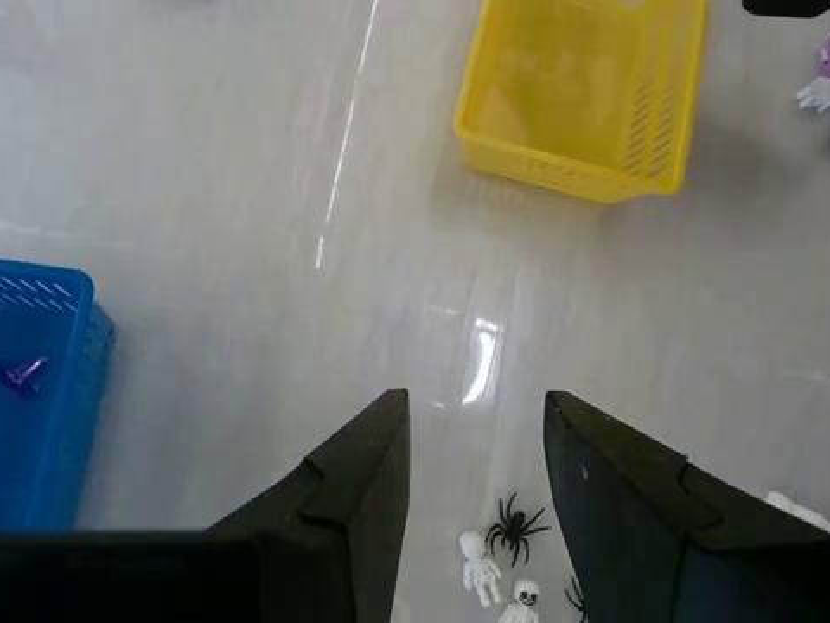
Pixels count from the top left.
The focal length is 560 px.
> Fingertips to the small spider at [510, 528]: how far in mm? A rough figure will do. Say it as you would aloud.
One hundred ninety-nine millimetres
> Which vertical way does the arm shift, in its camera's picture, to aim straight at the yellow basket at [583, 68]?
Up
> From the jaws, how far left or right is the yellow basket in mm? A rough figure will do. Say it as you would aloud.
Right eighty-one millimetres
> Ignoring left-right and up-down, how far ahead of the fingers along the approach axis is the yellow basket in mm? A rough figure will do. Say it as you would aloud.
Two hundred sixty-six millimetres
